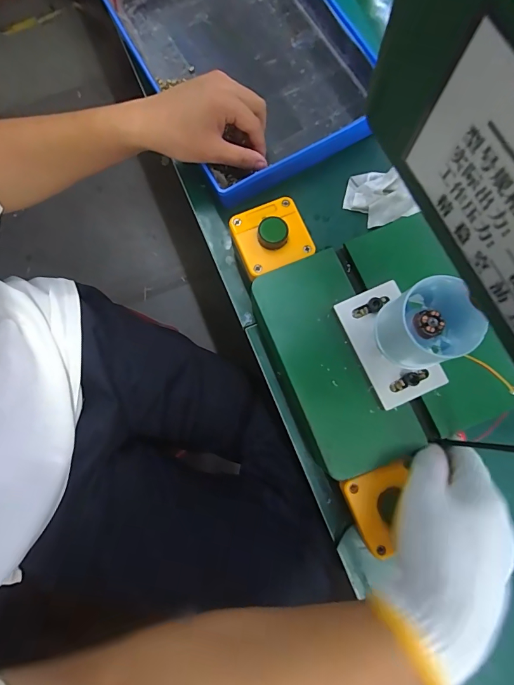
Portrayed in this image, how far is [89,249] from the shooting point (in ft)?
3.90

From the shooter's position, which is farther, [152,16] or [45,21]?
[45,21]

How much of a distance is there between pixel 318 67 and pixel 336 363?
371 millimetres

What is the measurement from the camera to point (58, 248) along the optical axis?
115.6 centimetres

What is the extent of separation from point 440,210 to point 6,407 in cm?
40.9

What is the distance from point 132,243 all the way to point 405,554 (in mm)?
1184

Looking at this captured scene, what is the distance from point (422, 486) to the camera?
0.28m

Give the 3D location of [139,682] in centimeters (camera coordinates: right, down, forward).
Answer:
(-7.8, 22.7, 25.4)

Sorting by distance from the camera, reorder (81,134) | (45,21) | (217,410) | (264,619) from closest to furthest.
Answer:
1. (264,619)
2. (81,134)
3. (217,410)
4. (45,21)

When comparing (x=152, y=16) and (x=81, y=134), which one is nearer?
(x=81, y=134)

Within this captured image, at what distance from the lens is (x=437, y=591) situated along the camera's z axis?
0.742 ft

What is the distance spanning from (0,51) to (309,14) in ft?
5.21

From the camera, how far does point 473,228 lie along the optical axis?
3.05 inches

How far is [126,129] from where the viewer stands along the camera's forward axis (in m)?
0.36

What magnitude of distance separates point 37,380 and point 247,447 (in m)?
0.26

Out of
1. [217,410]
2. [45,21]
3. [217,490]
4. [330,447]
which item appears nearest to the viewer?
[330,447]

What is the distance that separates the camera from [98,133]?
36.5 cm

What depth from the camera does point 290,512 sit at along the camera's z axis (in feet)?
1.32

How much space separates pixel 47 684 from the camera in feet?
0.82

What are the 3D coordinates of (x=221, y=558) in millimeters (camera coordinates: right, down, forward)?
(-37, 224, 393)

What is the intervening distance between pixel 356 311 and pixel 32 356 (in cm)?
36.1

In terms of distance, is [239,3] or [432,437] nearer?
[432,437]

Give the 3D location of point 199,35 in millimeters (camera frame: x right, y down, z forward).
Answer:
(-72, -385, 462)
